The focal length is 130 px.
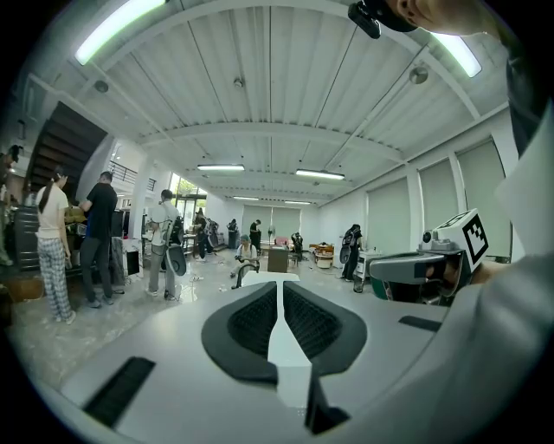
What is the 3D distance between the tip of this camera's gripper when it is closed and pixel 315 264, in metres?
4.908

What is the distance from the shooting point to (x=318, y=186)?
439.2cm

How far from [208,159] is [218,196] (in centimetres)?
189.4

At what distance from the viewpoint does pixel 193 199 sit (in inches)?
167.52

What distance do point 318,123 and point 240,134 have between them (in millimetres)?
1250

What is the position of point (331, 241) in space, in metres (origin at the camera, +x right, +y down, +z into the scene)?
(2.049, 0.875, 4.935)

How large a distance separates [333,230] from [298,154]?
11.425 ft

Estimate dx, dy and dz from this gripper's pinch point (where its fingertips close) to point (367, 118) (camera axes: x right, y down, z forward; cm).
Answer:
(121.5, -145.6, 122.8)

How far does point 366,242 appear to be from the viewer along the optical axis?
3.408 metres

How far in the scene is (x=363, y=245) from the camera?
3.411 meters

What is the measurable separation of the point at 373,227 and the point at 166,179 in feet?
20.858

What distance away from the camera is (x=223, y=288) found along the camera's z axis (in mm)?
2223

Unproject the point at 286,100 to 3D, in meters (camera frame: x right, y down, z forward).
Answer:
(0.100, -1.562, 1.361)

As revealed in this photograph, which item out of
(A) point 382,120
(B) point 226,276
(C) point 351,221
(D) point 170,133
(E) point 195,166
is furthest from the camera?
(C) point 351,221

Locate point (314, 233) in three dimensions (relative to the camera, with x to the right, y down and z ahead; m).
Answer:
(1.415, 0.572, 5.111)

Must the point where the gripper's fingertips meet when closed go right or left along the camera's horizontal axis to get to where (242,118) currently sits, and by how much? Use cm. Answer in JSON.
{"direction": "left", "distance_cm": 57.5}

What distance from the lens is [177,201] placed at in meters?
4.021

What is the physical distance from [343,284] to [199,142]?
4471 millimetres

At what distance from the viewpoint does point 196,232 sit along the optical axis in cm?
385.6

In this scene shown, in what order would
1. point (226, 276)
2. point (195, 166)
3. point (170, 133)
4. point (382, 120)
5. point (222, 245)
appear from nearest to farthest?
point (382, 120) → point (170, 133) → point (226, 276) → point (195, 166) → point (222, 245)

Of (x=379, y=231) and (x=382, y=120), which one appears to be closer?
(x=382, y=120)

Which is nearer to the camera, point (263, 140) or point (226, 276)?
point (263, 140)

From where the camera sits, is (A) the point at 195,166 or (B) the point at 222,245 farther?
(B) the point at 222,245

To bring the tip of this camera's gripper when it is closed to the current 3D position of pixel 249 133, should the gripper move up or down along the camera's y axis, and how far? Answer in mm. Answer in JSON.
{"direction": "up", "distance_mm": 1408}

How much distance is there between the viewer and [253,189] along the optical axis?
471.7cm

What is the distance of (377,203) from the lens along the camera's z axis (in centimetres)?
315.6

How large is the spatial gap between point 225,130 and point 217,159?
142.8 cm
